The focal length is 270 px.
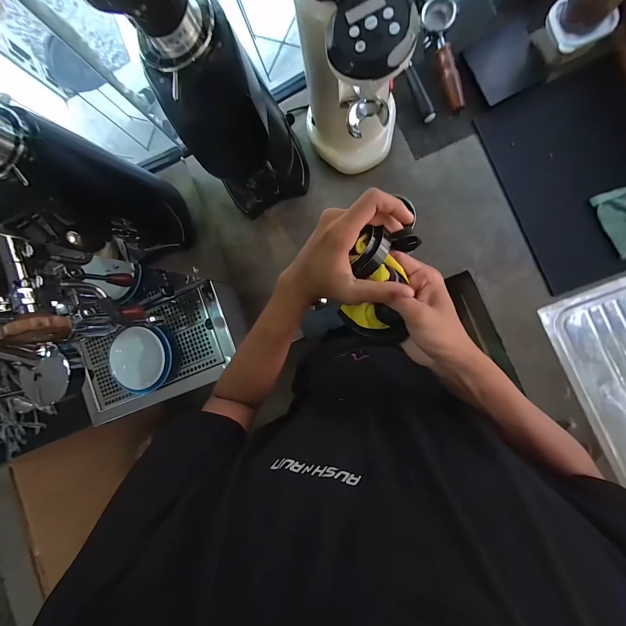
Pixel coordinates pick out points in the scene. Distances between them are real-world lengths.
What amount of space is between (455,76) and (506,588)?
0.868m

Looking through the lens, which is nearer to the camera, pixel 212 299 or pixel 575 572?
pixel 575 572

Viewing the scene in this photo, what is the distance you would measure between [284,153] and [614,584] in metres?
0.756

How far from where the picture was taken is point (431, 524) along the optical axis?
170 millimetres

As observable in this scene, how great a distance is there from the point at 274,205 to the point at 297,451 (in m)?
0.617

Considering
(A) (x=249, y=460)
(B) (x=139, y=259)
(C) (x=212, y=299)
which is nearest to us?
(A) (x=249, y=460)

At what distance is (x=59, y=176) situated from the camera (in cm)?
46.7

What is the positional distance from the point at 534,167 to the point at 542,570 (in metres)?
0.762

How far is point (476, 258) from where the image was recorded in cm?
63.3

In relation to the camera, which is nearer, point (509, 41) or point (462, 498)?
point (462, 498)

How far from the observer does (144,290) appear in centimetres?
61.1

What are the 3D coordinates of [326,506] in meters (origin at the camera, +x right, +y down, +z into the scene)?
(0.010, 0.133, 0.184)

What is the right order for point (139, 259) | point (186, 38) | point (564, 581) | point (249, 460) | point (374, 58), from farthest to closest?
1. point (139, 259)
2. point (186, 38)
3. point (374, 58)
4. point (249, 460)
5. point (564, 581)

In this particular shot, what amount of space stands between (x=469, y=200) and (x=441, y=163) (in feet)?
0.386

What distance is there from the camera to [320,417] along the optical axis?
0.286 metres

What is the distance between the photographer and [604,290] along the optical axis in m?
0.592

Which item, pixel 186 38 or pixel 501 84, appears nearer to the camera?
pixel 186 38

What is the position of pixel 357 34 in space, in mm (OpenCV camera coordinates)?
(57, -356, 341)

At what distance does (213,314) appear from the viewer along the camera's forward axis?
1.913 feet

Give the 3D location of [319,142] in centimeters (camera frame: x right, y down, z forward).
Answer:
(1.6, -42.4, 66.2)

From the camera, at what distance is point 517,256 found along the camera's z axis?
61.1 centimetres

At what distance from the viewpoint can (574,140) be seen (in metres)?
0.582

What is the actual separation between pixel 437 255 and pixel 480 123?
322 mm
